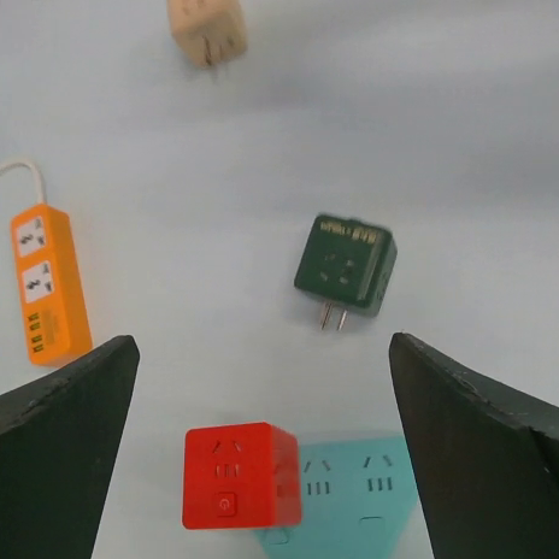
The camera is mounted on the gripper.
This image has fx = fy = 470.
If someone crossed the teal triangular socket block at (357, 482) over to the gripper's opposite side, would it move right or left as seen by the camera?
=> Left
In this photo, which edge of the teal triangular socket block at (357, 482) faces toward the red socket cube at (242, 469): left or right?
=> Left
